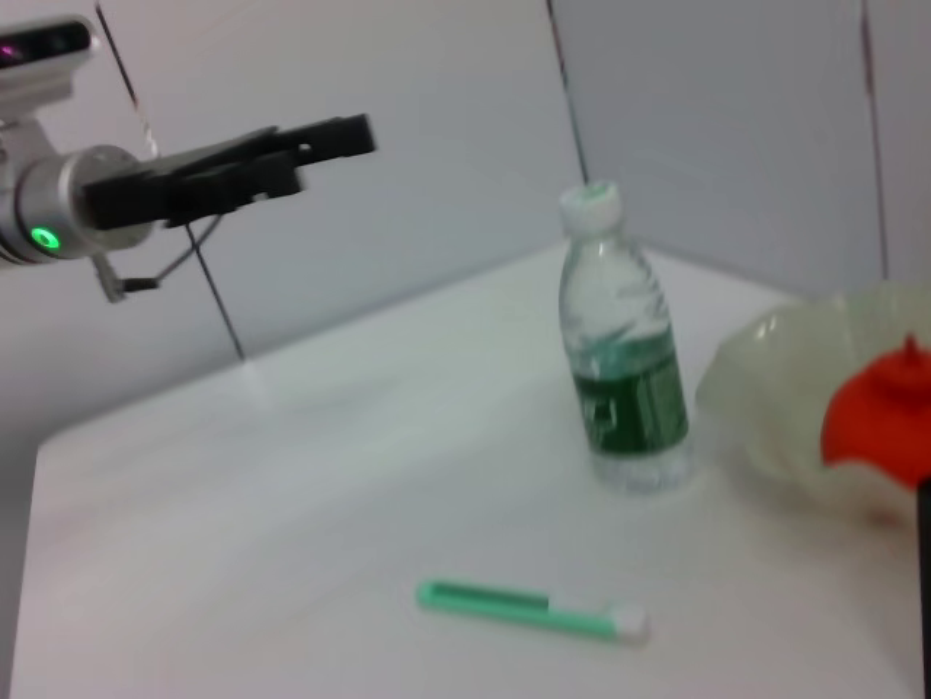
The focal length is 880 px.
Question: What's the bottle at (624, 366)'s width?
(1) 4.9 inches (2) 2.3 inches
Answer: (2) 2.3 inches

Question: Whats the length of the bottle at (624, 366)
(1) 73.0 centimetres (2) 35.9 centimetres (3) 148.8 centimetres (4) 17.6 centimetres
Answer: (4) 17.6 centimetres

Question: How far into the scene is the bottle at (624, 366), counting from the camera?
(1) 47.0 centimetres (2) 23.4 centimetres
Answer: (1) 47.0 centimetres

